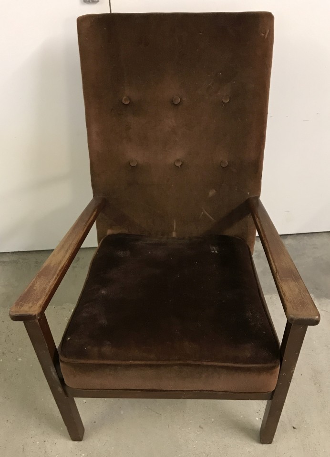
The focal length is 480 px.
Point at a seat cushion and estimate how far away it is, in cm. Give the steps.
Location: (170, 318)
Edges: (71, 318), (269, 322)
Span in pixels = sqrt((269 - 71)**2 + (322 - 318)**2) = 198 px
Actual span ~ 44.6 cm
Depth = focal length * actual span / span in pixels = 480 * 44.6 / 198 = 108.1 cm
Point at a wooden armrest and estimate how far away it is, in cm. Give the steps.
Location: (283, 270)
Edges: (251, 197), (307, 324)
Span in pixels = sqrt((307 - 251)**2 + (324 - 197)**2) = 139 px
Actual span ~ 29.3 cm
Depth = focal length * actual span / span in pixels = 480 * 29.3 / 139 = 101.2 cm
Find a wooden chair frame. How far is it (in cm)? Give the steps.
Location: (57, 270)
Edges: (12, 318), (317, 322)
Span in pixels = sqrt((317 - 12)**2 + (322 - 318)**2) = 305 px
Actual span ~ 67.0 cm
Depth = focal length * actual span / span in pixels = 480 * 67.0 / 305 = 105.4 cm
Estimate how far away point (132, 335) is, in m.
1.037
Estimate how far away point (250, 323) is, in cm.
105.9
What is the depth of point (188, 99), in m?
1.243
